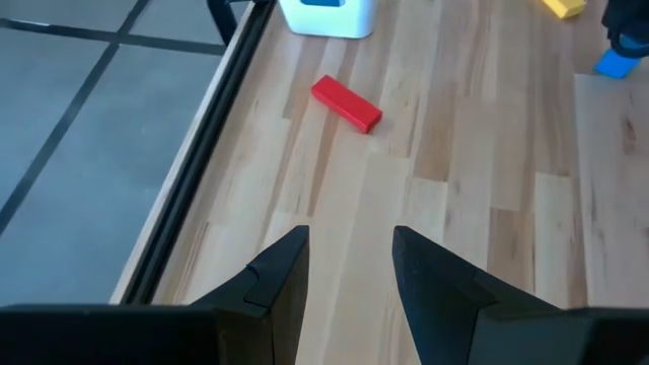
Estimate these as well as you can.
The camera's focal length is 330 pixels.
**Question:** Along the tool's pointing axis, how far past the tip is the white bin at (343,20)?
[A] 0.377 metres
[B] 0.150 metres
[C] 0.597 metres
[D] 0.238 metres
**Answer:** [A]

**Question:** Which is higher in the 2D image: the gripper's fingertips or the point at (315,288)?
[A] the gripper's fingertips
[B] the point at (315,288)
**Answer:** [A]

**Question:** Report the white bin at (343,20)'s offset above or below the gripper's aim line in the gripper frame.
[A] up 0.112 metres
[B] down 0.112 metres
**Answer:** [A]

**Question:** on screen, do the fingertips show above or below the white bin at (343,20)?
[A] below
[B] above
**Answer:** [A]

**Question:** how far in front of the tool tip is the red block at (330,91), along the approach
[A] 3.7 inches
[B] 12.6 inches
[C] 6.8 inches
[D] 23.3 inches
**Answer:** [B]

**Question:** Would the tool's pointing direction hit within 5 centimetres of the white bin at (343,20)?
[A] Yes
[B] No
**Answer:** [B]

